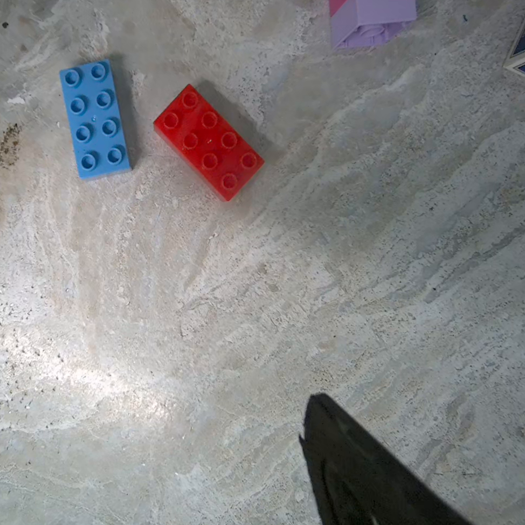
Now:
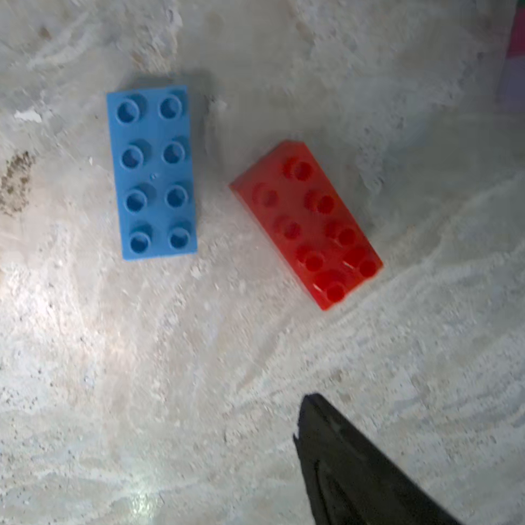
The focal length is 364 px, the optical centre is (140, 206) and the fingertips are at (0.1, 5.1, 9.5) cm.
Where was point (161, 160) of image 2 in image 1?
[96, 106]
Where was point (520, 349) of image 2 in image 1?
[410, 231]
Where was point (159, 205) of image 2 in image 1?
[98, 135]
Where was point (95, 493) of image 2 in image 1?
[82, 394]
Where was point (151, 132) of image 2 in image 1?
[88, 88]
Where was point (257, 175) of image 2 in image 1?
[165, 111]
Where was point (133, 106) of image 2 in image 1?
[75, 74]
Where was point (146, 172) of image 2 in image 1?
[88, 116]
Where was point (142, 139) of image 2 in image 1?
[83, 94]
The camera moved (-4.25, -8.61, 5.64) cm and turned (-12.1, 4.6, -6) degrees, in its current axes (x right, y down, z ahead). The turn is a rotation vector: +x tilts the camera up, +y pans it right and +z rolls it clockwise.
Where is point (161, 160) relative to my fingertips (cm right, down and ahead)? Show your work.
Match in image 1: (96, 106)
Lens distortion: small
Without the rotation = (96, 106) rotated by (12.1, -4.6, 6) degrees = (77, 9)
Shift in y = 9 - 160 = -151 px
Pixels from centre = 9 - 206 = -197 px
Depth = (focal length × move down - pixels from centre × move ahead) / shift = (364 × (-8.61) - (-197) × 5.64) / (-151) = (-3134.04 - (-1111.08)) / (-151) = -2022.96 / (-151) = 13.4 cm
Right of the camera = (x - centre x) × depth / focal length = (161 - 140) × 13.4 / 364 = 0.8 cm
Down from the camera = (y - centre y) × depth / focal length = (160 - 206) × 13.4 / 364 = -1.7 cm
Offset = (right, down, depth) - fingertips = (0.8, -1.7, 13.4) - (0.1, 5.1, 9.5) = (0.7, -6.8, 3.9) cm
Would closing now pinch that exact spot? no
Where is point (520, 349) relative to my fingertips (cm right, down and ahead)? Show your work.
Match in image 1: (410, 231)
Lens distortion: small
Without the rotation = (410, 231) rotated by (12.1, -4.6, 6) degrees = (367, 180)
Shift in y = 180 - 349 = -169 px
Pixels from centre = 180 - 206 = -26 px
Depth = (focal length × move down - pixels from centre × move ahead) / shift = (364 × (-8.61) - (-26) × 5.64) / (-169) = (-3134.04 - (-146.64)) / (-169) = -2987.4 / (-169) = 17.7 cm
Right of the camera ≈ 18.5 cm
Down from the camera ≈ 6.5 cm
Offset = (right, down, depth) - fingertips = (18.5, 6.5, 17.7) - (0.1, 5.1, 9.5) = (18.4, 1.4, 8.2) cm
Would closing now pinch that exact spot? no
